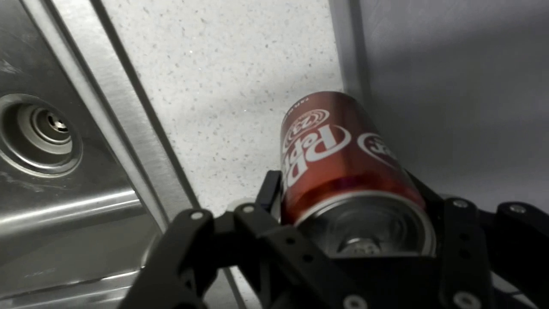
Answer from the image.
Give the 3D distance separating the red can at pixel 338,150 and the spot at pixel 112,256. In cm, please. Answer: About 33.3 centimetres
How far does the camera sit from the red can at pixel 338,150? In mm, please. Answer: About 136 millimetres
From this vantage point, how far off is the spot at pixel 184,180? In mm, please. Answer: About 264 millimetres
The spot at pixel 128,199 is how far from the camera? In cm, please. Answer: About 40.0 centimetres
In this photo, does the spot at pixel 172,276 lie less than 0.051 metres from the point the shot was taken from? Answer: No
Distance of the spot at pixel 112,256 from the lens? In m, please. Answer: About 0.360 metres
